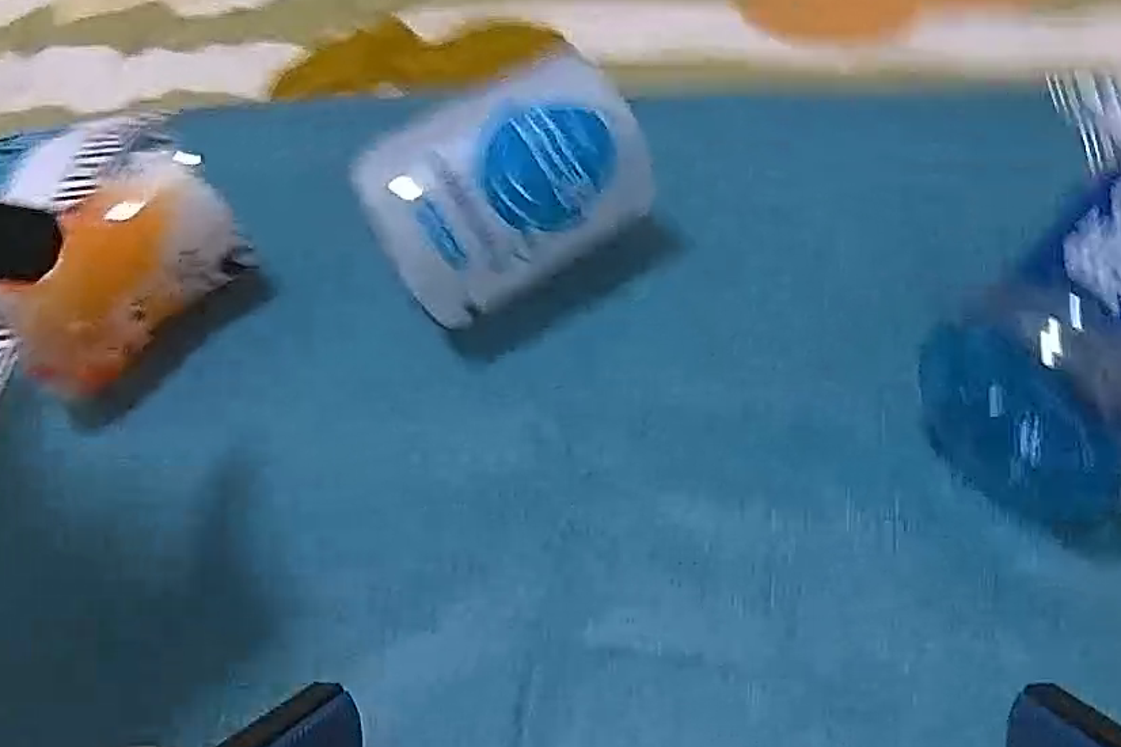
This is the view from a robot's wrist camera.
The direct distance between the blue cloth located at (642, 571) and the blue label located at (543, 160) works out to 11.5 centimeters.
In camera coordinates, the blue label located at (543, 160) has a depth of 27.1 centimeters.
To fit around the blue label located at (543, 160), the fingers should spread 3.8 centimeters.
